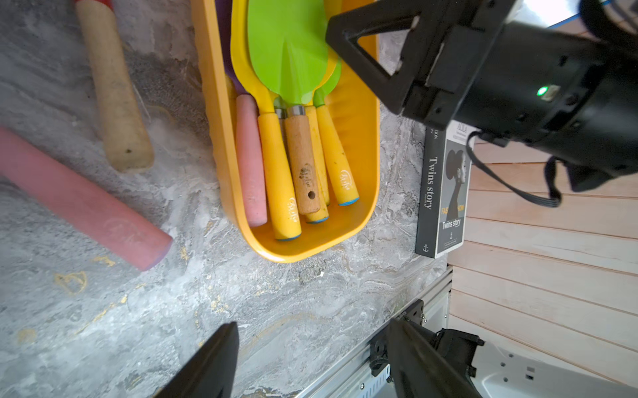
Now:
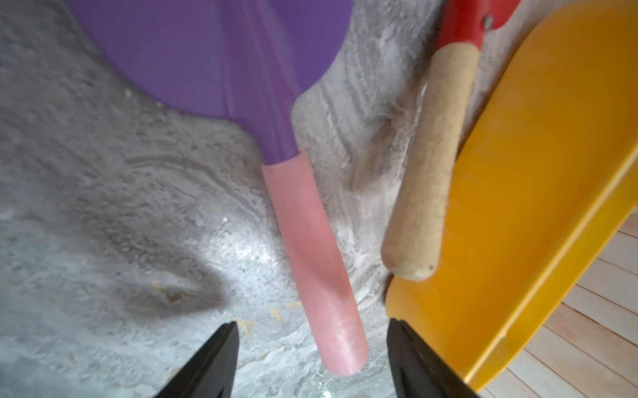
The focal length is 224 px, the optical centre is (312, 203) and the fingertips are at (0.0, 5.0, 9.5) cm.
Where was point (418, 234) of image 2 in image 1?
[109, 135]
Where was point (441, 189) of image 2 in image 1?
[111, 98]
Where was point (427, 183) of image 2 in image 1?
[101, 100]
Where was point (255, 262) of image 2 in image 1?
[39, 222]
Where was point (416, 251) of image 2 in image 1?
[110, 145]
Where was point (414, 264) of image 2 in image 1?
[112, 153]
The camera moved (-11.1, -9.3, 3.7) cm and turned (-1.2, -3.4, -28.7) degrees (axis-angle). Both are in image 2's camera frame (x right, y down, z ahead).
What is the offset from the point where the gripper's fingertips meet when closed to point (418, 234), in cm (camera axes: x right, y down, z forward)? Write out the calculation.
In image 1: (109, 135)
Lens distortion: small
With the camera's turn undone = (109, 135) rotated by (1.2, 3.4, 28.7) degrees = (185, 50)
Parallax in x = 185 − 418 = -233 px
Pixels from centre = 185 − 312 = -127 px
Depth = (focal length × move right − pixels from centre × move ahead) / parallax = (224 × (-11.1) − (-127) × 3.7) / (-233) = (-2486.4 − (-469.9)) / (-233) = -2016.5 / (-233) = 8.7 cm
Right of the camera = (x − centre x) × depth / focal length = (418 − 312) × 8.7 / 224 = 4.1 cm
Down from the camera = (y − centre y) × depth / focal length = (234 − 203) × 8.7 / 224 = 1.2 cm
From the fingertips = (right, down, depth) − fingertips = (4.1, 1.2, 8.7) − (0.0, 5.0, 9.5) = (4.1, -3.8, -0.8) cm
Is that point where the fingertips would close? no
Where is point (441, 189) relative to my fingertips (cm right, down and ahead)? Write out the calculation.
In image 1: (111, 98)
Lens distortion: small
With the camera's turn undone = (111, 98) rotated by (1.2, 3.4, 28.7) degrees = (203, 18)
Parallax in x = 203 − 441 = -238 px
Pixels from centre = 203 − 312 = -109 px
Depth = (focal length × move right − pixels from centre × move ahead) / parallax = (224 × (-11.1) − (-109) × 3.7) / (-238) = (-2486.4 − (-403.3)) / (-238) = -2083.1 / (-238) = 8.8 cm
Right of the camera = (x − centre x) × depth / focal length = (441 − 312) × 8.8 / 224 = 5.1 cm
Down from the camera = (y − centre y) × depth / focal length = (189 − 203) × 8.8 / 224 = -0.6 cm
From the fingertips = (right, down, depth) − fingertips = (5.1, -0.6, 8.8) − (0.0, 5.0, 9.5) = (5.1, -5.6, -0.7) cm
Is that point where the fingertips would close? no
